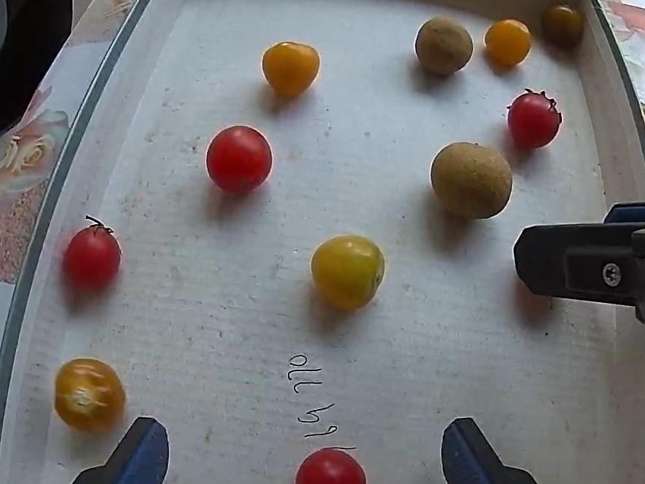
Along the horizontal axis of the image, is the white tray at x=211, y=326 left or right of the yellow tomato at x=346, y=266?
Left.

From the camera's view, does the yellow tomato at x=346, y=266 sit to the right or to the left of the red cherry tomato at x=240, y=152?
Right.

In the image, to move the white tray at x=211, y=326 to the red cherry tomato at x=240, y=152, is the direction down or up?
Up.

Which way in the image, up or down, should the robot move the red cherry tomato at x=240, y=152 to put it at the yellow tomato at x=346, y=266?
Down.

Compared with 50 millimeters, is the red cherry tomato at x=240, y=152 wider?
Nope.

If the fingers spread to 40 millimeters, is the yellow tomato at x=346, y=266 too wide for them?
Nope.

